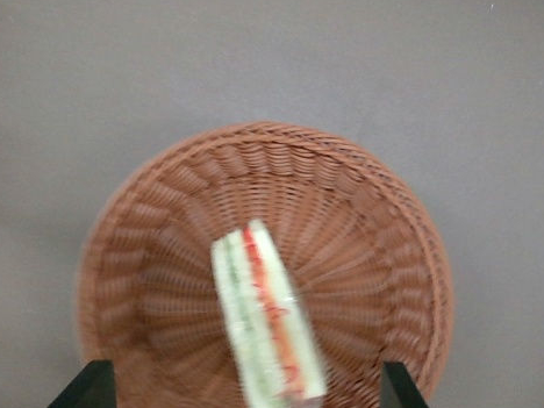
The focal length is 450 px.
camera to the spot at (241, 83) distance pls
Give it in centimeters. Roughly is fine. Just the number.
39

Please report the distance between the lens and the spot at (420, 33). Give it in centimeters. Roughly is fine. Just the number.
39

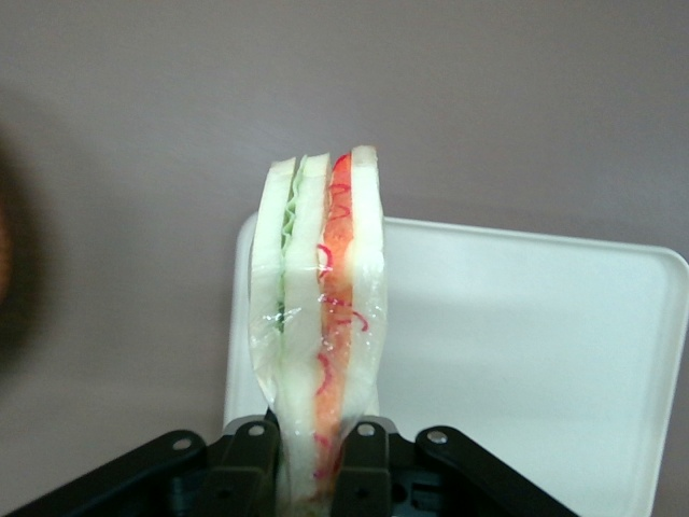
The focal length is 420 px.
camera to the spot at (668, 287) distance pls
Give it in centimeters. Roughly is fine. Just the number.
36

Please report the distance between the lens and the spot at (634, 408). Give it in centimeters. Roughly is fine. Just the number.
37

